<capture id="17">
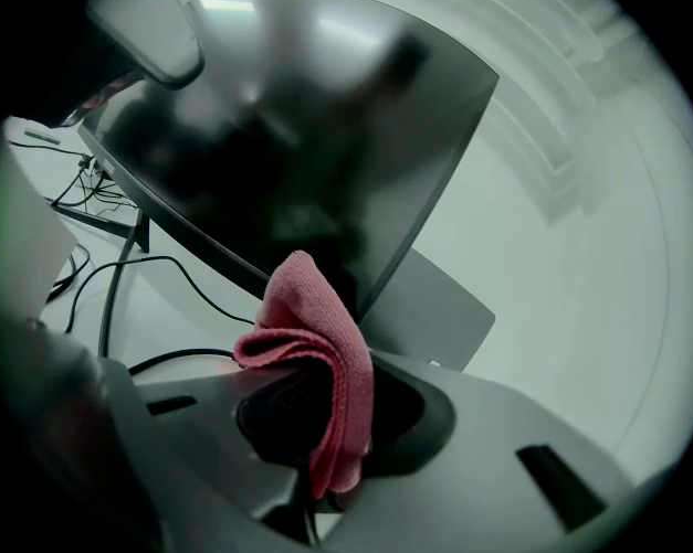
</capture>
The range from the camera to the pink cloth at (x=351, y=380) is 3.1 inches.
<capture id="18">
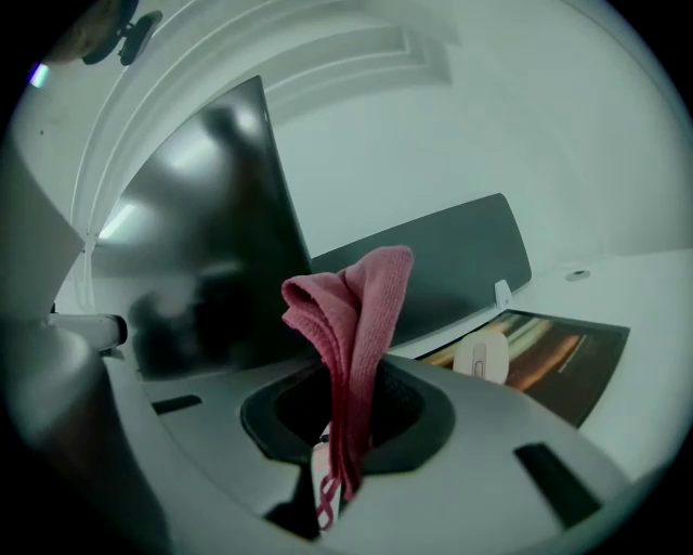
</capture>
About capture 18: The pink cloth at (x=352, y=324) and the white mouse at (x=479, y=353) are 6.2 inches apart.
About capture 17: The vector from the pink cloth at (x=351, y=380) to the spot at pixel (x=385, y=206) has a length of 4.3 inches.
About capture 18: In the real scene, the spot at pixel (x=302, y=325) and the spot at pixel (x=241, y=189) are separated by 4.8 inches, point to point.
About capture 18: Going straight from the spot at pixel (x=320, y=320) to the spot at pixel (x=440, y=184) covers 18.9 inches.
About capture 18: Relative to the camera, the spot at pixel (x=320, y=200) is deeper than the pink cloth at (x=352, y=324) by 13.2 inches.
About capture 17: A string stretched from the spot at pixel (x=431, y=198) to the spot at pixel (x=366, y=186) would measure 1.9 inches.
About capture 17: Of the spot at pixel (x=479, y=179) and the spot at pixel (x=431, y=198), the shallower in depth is the spot at pixel (x=431, y=198).
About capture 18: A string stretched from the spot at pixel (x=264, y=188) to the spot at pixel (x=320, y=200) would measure 13.2 inches.
